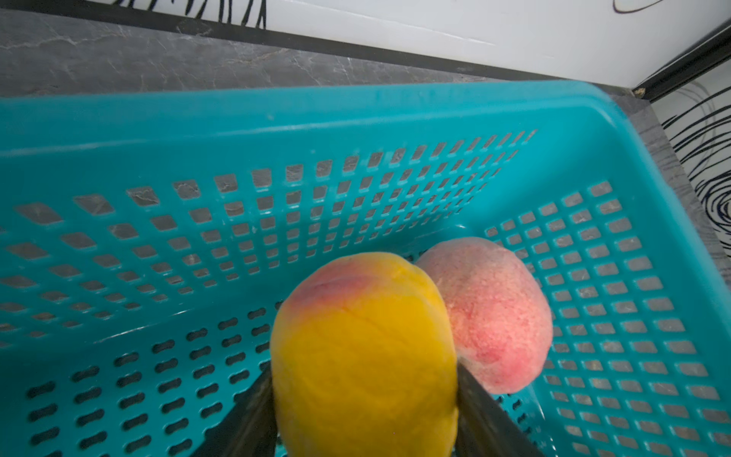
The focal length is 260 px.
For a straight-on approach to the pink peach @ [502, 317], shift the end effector 6.5 centimeters right and 0.1 centimeters up.
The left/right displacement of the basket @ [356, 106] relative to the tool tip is 0.2 centimeters left.
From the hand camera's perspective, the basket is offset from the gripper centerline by 8.4 centimeters up.
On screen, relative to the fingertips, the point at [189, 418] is lower.
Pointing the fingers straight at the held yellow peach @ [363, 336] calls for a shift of 0.0 centimeters right and 2.9 centimeters up.
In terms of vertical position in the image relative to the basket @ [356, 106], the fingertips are further down.
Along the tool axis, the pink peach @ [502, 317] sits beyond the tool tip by 2.7 centimeters.
